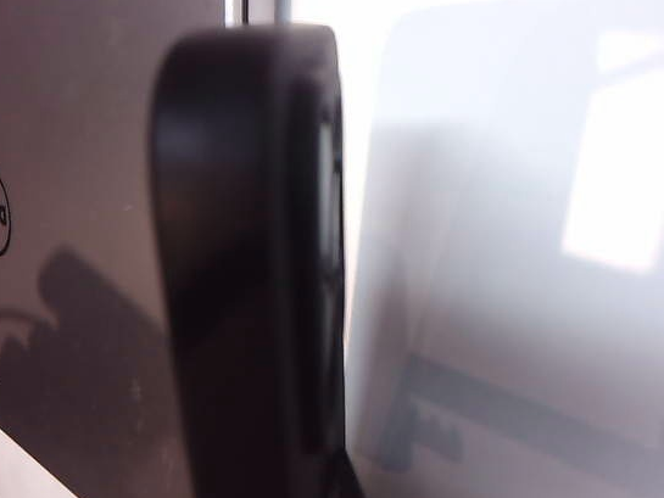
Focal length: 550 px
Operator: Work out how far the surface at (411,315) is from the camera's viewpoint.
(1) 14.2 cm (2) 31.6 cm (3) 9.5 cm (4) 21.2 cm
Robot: (1)
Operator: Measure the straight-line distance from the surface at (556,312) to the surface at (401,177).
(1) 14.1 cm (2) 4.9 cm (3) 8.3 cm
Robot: (2)
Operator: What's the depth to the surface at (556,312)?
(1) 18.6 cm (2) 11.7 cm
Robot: (2)
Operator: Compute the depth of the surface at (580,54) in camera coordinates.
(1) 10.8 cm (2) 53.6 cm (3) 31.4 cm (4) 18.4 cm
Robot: (1)
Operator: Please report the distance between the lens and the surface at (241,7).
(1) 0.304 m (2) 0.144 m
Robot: (2)
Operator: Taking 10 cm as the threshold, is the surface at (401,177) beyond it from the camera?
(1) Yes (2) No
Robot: (1)
